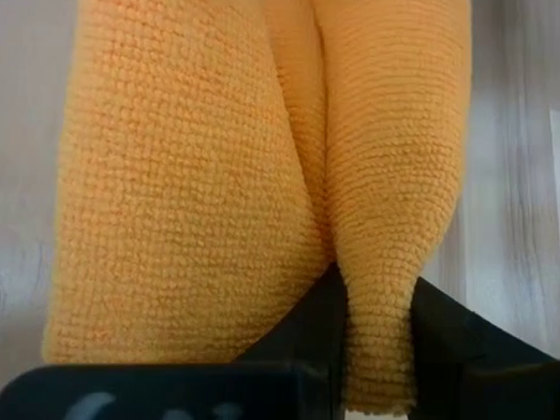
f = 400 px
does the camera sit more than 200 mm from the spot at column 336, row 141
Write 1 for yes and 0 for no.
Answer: 0
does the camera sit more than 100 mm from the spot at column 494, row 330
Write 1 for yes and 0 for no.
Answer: 0
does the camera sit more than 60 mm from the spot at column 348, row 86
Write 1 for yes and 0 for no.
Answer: 1
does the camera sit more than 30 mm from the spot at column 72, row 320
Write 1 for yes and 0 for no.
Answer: 1
